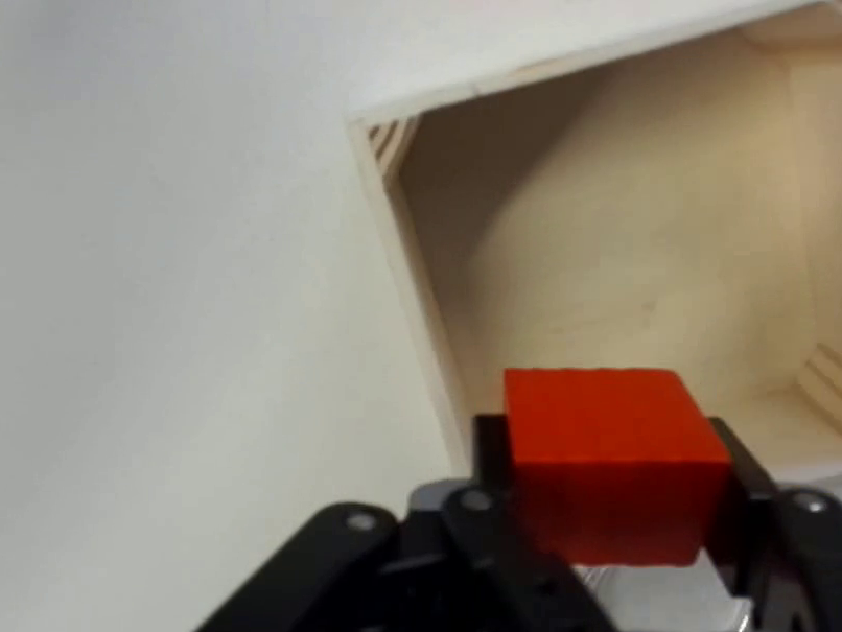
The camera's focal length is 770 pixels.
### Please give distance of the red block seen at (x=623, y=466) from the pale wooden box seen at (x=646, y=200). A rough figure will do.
Roughly 5 inches

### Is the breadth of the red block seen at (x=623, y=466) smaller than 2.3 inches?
Yep

